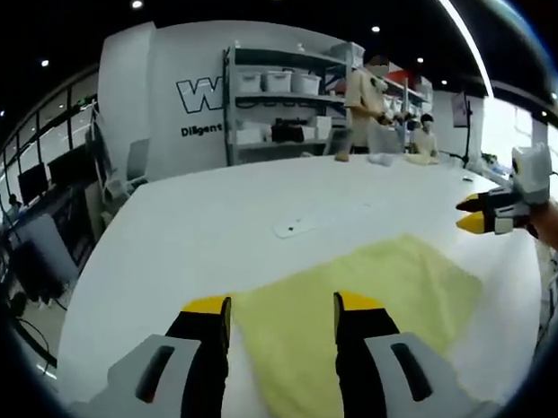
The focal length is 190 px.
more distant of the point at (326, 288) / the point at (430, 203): The point at (430, 203)
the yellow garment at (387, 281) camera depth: 8.9 in
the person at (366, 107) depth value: 48.6 in
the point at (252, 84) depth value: 64.9 in
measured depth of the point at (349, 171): 29.3 in
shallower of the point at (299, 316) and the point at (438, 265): The point at (299, 316)
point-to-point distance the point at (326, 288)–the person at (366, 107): 58.7 in
